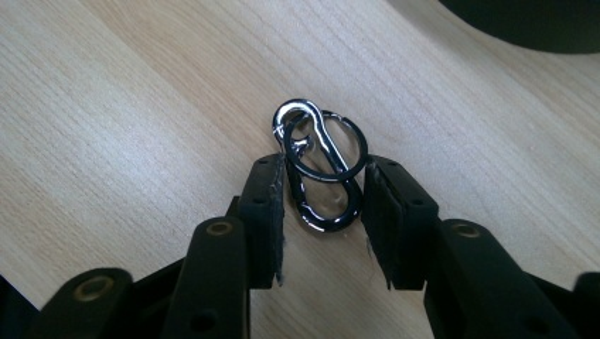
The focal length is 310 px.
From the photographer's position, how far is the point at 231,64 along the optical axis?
11.5cm

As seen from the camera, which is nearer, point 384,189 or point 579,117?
point 384,189

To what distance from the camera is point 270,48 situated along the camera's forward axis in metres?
0.116

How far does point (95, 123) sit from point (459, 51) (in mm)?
140

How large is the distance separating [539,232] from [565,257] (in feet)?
0.043

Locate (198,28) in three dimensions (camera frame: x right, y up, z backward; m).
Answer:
(-0.038, 0.053, -0.116)

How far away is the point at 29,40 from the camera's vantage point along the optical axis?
114mm

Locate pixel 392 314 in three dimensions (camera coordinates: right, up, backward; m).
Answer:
(0.034, -0.053, -0.112)

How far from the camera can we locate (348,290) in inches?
4.40

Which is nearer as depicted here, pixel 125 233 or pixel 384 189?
pixel 384 189

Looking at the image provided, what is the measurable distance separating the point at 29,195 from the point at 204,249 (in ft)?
0.305

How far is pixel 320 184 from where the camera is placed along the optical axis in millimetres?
102

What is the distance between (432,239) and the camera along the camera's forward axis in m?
0.072

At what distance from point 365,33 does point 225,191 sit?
0.262 ft

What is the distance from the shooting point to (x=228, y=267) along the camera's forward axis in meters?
0.058

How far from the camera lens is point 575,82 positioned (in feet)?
0.387

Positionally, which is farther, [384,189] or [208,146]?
[208,146]
